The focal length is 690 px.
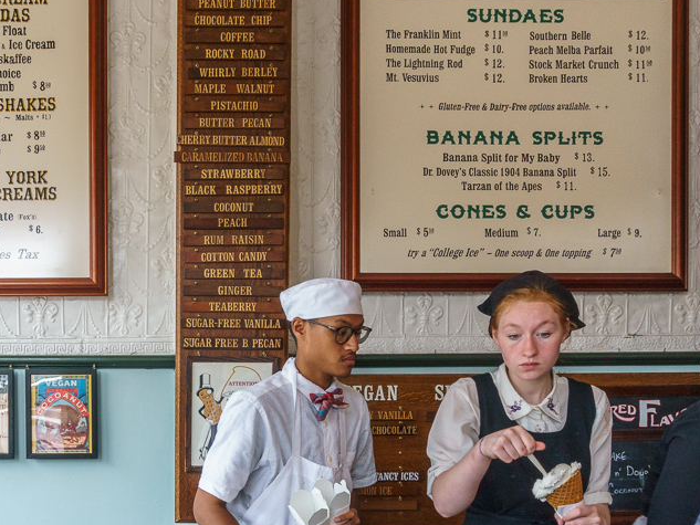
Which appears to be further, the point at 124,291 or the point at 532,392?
the point at 124,291

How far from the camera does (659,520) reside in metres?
1.81

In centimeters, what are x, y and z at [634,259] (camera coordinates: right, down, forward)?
(115, -1, 303)

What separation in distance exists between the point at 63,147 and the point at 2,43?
488mm

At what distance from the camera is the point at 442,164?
2.92 m

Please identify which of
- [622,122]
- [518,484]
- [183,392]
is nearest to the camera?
[518,484]

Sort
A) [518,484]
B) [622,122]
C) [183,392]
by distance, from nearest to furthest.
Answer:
[518,484] → [183,392] → [622,122]

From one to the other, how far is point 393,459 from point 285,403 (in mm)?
1087

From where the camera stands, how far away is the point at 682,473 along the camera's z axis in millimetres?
1810

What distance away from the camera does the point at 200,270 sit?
8.58ft

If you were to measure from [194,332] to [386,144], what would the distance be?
1.09 metres

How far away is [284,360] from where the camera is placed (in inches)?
105

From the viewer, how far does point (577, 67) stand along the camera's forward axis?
3.03 m

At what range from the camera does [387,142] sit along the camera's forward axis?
290 cm

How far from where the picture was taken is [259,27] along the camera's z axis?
8.79 feet

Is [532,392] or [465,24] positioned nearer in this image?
[532,392]

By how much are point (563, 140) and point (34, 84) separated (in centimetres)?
216

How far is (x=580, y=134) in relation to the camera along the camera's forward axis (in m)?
3.02

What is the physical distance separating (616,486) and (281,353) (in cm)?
146

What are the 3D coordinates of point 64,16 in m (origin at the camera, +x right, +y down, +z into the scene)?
(-1.16, -1.00, 2.75)

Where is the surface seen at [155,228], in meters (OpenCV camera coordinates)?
(-0.80, -0.14, 2.78)

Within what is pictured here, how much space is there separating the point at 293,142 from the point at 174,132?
19.4 inches

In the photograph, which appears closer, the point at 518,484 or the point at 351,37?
the point at 518,484
